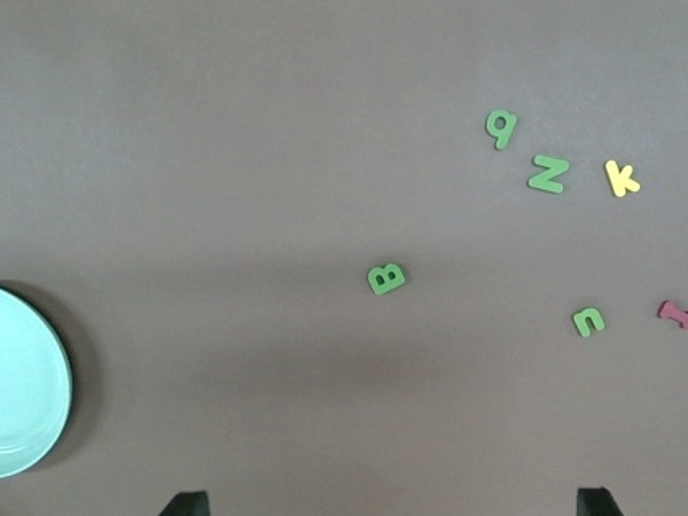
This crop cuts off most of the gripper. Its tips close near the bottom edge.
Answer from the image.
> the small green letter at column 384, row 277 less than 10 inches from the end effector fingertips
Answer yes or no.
no
